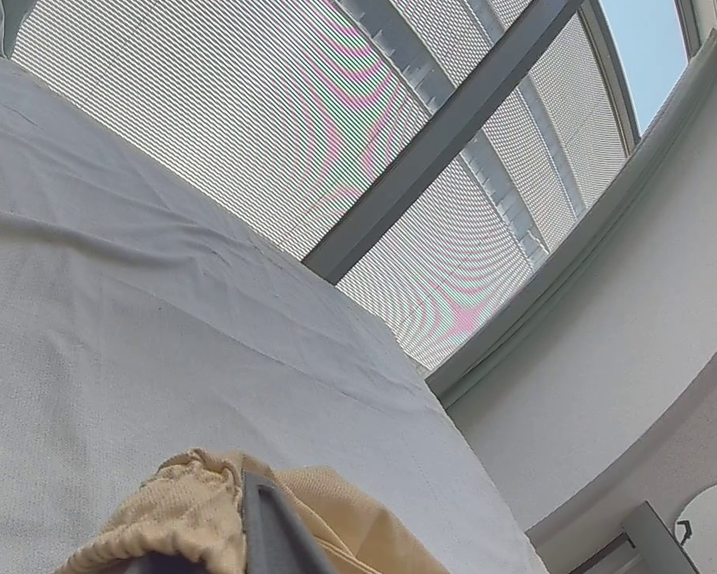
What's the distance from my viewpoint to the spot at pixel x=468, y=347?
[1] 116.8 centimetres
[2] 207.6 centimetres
2
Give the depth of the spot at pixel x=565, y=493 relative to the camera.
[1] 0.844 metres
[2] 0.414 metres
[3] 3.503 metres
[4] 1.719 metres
4
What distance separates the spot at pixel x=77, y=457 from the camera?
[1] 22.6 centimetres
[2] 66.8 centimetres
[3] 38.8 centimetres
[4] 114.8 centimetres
1
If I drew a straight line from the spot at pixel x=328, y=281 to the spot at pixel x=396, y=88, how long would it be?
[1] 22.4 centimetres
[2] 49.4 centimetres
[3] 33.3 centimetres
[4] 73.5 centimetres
4
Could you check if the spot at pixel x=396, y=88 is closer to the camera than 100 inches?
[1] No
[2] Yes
2
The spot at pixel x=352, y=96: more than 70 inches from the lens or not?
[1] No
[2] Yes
1
